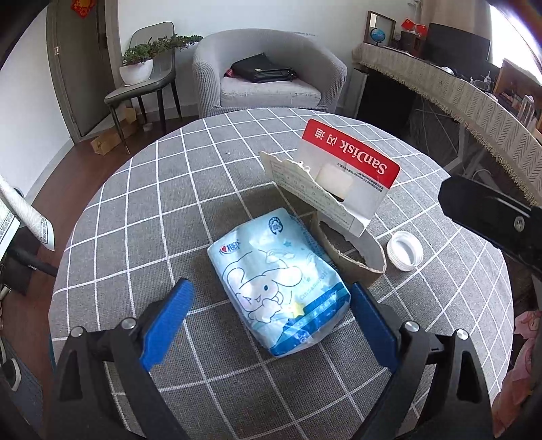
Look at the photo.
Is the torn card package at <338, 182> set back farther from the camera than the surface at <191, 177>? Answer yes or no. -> no
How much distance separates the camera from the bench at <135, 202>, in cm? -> 15 centimeters
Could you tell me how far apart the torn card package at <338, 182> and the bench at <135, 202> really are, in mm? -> 168 millimeters
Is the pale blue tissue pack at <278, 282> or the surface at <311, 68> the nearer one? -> the pale blue tissue pack at <278, 282>
